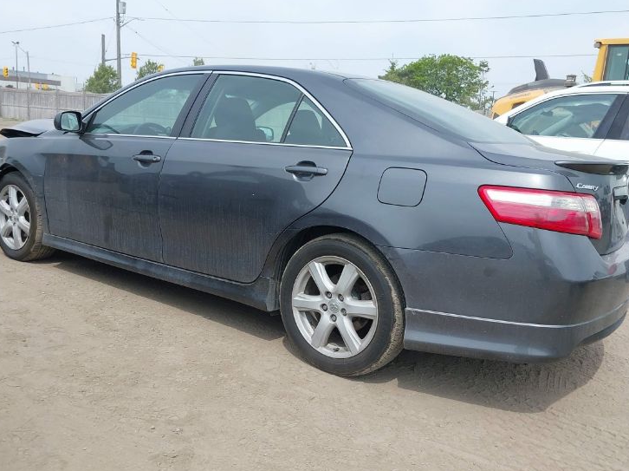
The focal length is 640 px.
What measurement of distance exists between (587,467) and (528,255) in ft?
2.99

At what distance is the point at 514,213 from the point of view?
287cm

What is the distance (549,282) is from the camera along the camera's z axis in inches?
111

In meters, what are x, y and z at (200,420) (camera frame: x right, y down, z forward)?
(-0.51, 0.83, 2.89)

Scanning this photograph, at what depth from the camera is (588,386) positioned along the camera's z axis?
3523mm

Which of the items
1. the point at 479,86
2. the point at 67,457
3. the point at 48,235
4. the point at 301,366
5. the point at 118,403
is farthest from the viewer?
the point at 479,86

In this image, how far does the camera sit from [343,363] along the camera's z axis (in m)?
3.34

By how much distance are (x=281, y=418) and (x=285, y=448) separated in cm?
26

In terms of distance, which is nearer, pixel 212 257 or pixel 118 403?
pixel 118 403

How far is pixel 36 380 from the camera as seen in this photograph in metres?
3.16

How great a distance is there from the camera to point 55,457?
99.4 inches

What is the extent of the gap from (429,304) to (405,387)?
0.56 metres

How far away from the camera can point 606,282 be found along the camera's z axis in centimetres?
301

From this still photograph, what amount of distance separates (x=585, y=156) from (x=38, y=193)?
3855mm

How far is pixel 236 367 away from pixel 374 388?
75 centimetres

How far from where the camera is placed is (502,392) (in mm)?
3385

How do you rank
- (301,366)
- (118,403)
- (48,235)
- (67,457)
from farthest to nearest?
1. (48,235)
2. (301,366)
3. (118,403)
4. (67,457)

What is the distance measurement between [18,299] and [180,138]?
5.11ft

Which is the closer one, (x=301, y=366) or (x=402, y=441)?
(x=402, y=441)

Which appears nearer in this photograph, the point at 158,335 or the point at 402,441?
the point at 402,441

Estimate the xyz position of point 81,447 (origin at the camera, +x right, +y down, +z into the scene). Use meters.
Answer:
(-0.94, 0.85, 2.61)

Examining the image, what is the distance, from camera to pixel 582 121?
6.14 metres

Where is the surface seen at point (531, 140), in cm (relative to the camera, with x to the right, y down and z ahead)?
(135, -59, 399)
